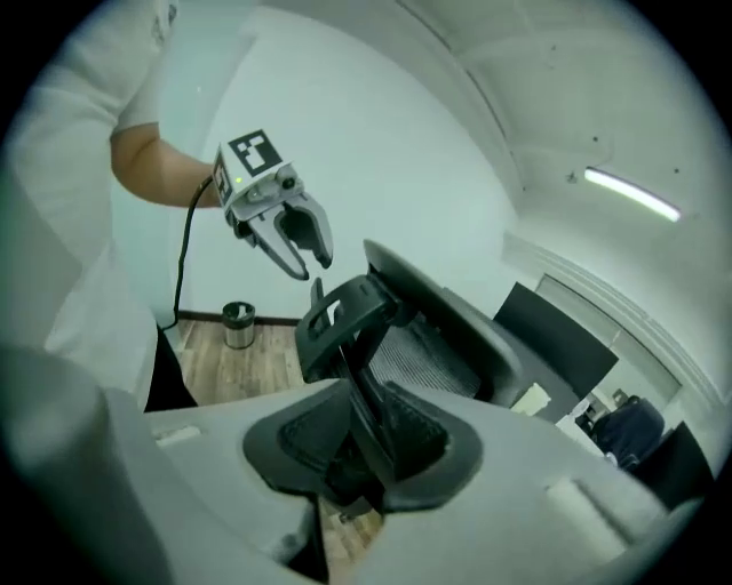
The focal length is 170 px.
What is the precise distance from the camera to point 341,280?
175.8cm

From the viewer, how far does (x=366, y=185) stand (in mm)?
1383

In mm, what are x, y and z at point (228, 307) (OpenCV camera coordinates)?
(-1128, 124, 1173)

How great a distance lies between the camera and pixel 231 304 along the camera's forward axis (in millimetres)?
1206

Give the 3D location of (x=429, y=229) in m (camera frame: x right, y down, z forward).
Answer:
(0.731, -0.754, 1.912)

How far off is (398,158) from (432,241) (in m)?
1.055

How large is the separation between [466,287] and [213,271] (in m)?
3.551

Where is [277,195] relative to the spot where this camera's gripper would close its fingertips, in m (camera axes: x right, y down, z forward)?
(-0.108, -0.176, 0.081)

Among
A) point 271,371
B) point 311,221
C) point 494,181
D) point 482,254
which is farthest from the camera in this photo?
point 482,254

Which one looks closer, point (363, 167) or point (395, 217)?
point (363, 167)

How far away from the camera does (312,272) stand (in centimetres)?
157.7

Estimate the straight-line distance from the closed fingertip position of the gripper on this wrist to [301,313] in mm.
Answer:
1771

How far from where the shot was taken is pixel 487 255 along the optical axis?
2765 mm

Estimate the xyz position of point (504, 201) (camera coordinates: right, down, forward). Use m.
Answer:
(2.365, -1.571, 2.309)

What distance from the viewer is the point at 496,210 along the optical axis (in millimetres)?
2311

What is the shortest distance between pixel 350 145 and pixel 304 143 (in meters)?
0.366

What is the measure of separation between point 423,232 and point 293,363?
1.914 m

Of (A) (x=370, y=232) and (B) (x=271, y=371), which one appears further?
(A) (x=370, y=232)

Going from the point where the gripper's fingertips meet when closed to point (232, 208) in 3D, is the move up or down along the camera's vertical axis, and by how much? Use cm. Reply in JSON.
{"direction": "up", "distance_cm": 15.1}

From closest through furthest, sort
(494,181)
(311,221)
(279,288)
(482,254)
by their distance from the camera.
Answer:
(311,221) → (279,288) → (494,181) → (482,254)

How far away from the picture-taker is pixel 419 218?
1782mm

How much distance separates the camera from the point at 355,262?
1.719 m

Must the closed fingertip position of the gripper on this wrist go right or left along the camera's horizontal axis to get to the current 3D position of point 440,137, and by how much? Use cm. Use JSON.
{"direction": "right", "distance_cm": 78.0}

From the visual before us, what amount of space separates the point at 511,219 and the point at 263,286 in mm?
4170

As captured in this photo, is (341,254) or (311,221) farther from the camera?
(341,254)

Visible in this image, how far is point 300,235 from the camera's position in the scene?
10.31 inches

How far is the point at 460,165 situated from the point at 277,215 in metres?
2.366
